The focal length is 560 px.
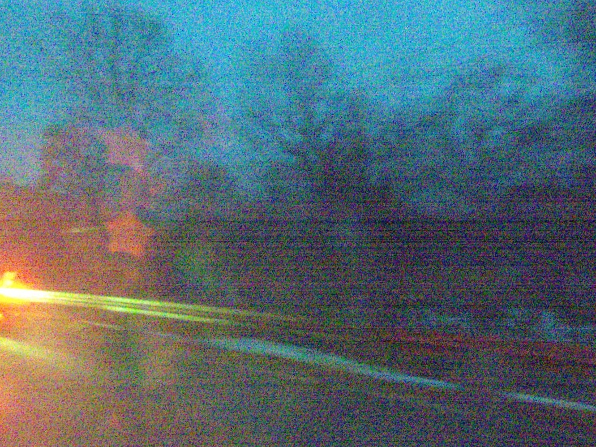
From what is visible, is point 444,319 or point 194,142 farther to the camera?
point 194,142

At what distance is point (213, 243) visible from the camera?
2766 inches

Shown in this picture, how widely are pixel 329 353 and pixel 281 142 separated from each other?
91.2 ft

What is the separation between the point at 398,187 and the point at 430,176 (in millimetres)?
2192

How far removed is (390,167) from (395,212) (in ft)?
10.9

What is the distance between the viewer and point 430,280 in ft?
81.1

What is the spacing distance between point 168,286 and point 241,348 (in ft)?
93.3

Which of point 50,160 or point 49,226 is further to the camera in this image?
point 50,160

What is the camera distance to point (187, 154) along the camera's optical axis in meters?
57.2

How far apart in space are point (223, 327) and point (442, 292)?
58.0 feet

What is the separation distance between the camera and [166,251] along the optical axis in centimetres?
4770

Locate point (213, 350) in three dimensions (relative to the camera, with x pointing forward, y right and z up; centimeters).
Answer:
(2522, -360, -539)

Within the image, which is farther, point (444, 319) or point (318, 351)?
point (318, 351)

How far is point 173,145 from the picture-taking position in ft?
161

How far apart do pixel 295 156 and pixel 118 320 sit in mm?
38299

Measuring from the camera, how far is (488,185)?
3954 cm

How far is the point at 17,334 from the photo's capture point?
9.54 meters

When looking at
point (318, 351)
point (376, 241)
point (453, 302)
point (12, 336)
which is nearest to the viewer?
point (12, 336)

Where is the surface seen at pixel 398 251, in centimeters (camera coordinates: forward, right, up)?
(3262, 589, -157)

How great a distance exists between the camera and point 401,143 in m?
30.4

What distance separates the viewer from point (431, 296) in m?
26.3

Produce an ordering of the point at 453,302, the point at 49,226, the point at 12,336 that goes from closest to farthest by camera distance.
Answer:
1. the point at 12,336
2. the point at 453,302
3. the point at 49,226

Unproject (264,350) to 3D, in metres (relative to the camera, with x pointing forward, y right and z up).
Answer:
(25.32, -1.44, -5.48)
